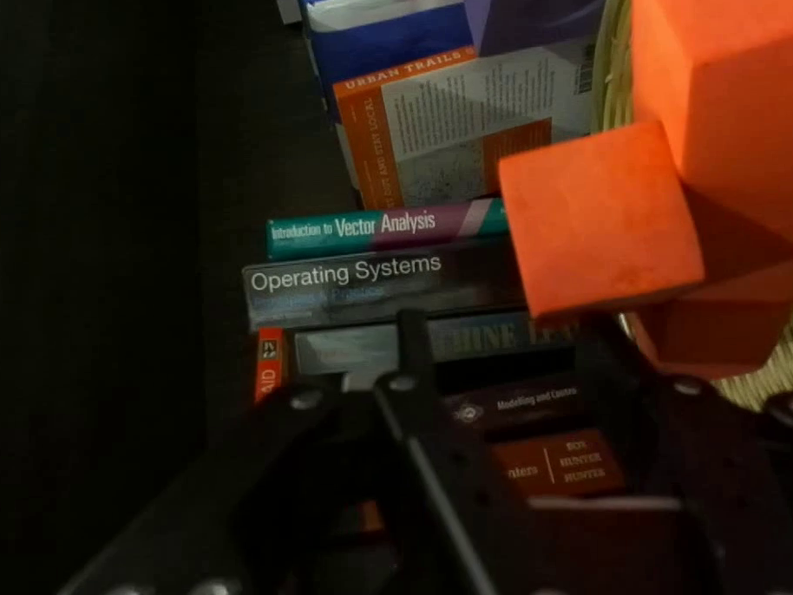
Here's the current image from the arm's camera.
Test: the orange block width greater than 2.3 inches? Answer yes or no.
no
Quick check: how far is the red-brown book seen at (559, 464) from the orange block seen at (601, 219) (inches)?
7.6 inches
